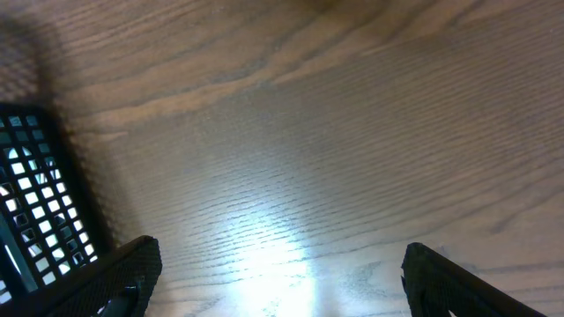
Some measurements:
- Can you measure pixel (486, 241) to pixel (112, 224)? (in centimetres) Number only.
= 34.7
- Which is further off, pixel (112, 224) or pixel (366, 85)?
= pixel (112, 224)
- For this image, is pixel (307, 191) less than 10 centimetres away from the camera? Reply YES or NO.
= NO
